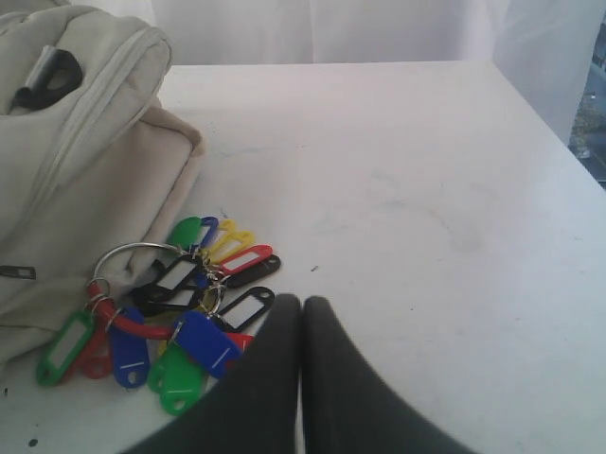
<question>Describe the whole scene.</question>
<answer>A bunch of colourful key tags on metal rings lies on a white surface, next to a piece of off-white fabric with a black fitting. The right side of the surface is mostly empty. A dark gripper reaches in from the bottom of the view.</answer>
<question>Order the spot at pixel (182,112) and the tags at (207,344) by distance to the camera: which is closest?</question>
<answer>The tags at (207,344) is the nearer one.</answer>
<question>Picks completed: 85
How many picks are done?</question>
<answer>85 picks</answer>
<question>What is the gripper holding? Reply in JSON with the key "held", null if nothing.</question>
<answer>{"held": null}</answer>
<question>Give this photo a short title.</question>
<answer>Robot workspace, items at left</answer>
